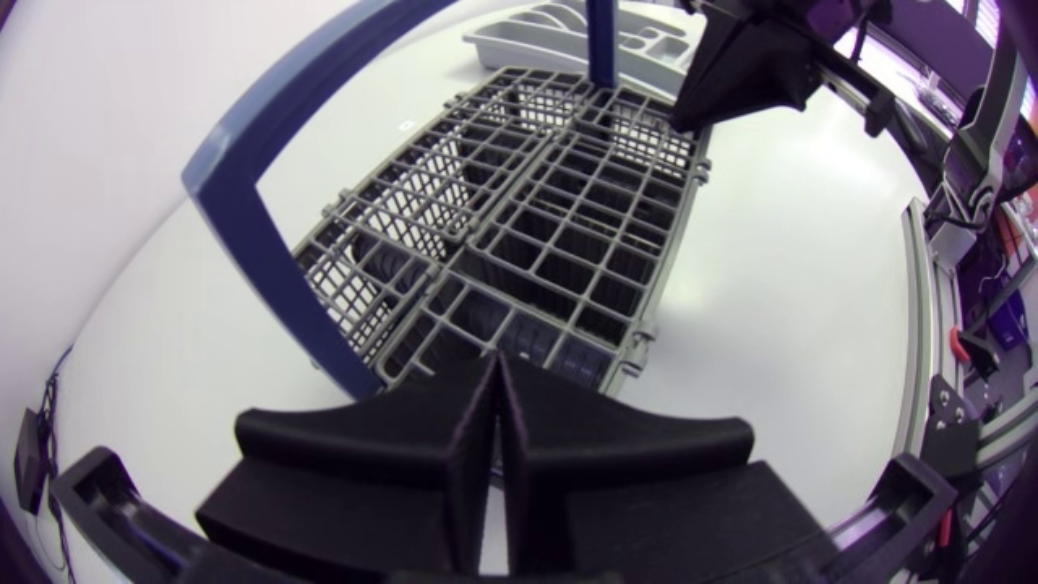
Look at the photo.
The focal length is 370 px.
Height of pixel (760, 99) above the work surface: 0.15 metres.
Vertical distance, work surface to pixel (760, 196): 0.00 metres.
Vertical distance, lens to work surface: 0.23 metres.
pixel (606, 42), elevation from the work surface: 0.15 metres.
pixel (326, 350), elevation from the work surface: 0.14 metres.
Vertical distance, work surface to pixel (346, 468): 0.19 metres.
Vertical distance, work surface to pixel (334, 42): 0.21 metres.
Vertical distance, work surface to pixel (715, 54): 0.16 metres.
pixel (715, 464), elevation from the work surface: 0.18 metres.
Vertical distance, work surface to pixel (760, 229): 0.00 metres.
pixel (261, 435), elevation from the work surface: 0.19 metres.
